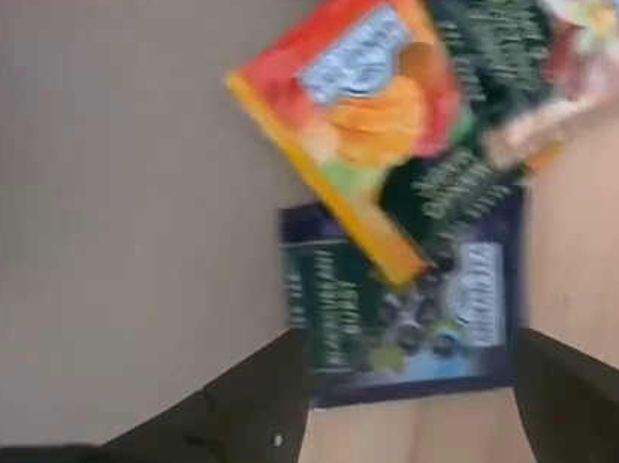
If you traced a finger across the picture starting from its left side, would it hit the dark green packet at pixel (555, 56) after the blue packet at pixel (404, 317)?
yes
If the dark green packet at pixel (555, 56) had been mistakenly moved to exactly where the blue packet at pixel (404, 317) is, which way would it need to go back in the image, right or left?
right
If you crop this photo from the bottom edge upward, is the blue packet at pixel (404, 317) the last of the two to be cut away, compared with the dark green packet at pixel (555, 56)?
no
